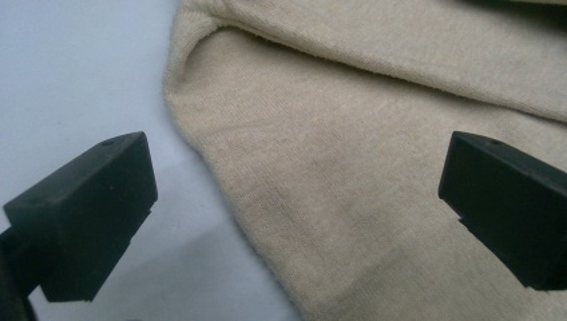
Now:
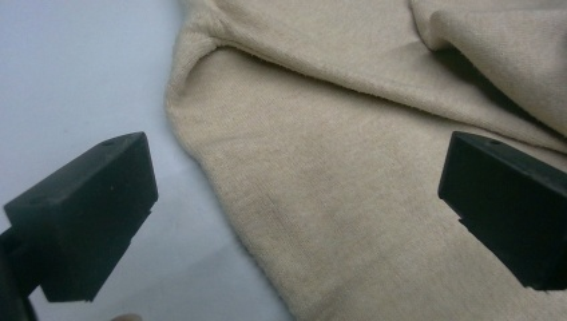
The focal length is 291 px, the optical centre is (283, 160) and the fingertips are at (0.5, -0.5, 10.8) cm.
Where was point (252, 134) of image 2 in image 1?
[257, 122]
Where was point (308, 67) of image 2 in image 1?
[318, 47]
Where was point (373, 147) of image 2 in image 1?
[391, 134]
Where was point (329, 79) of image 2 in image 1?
[341, 60]
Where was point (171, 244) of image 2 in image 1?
[173, 243]
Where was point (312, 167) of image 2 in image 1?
[324, 157]
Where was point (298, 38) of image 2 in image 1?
[307, 15]
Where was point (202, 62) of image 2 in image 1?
[202, 44]
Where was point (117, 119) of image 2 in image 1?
[112, 109]
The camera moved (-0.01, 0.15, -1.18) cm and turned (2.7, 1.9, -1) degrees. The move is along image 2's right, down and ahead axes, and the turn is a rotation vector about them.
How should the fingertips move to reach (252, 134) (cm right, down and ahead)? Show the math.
In image 1: (257, 122)
Lens distortion: small
With the camera's turn undone = (257, 122) rotated by (-2.7, -1.9, 1) degrees = (248, 135)
Parallax in x = 248 − 252 = -4 px, too small to triangulate
Estimated depth ≈ 14.5 cm
Right of the camera = (x − centre x) × depth / focal length = (252 − 283) × 14.5 / 291 = -1.5 cm
Down from the camera = (y − centre y) × depth / focal length = (134 − 160) × 14.5 / 291 = -1.3 cm
From the fingertips = (right, down, depth) − fingertips = (-1.5, -1.3, 14.5) − (0.5, -0.5, 10.8) = (-2.0, -0.8, 3.7) cm
Would the fingertips close on that exact spot? no
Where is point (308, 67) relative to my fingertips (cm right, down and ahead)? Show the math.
In image 1: (318, 47)
Lens distortion: small
With the camera's turn undone = (318, 47) rotated by (-2.7, -1.9, 1) degrees = (310, 63)
Parallax in y = 63 − 67 = -4 px, too small to triangulate
Estimated depth ≈ 16.3 cm
Right of the camera = (x − centre x) × depth / focal length = (308 − 283) × 16.3 / 291 = 1.4 cm
Down from the camera = (y − centre y) × depth / focal length = (67 − 160) × 16.3 / 291 = -5.2 cm
From the fingertips = (right, down, depth) − fingertips = (1.4, -5.2, 16.3) − (0.5, -0.5, 10.8) = (0.9, -4.7, 5.5) cm
Would the fingertips close on that exact spot? no
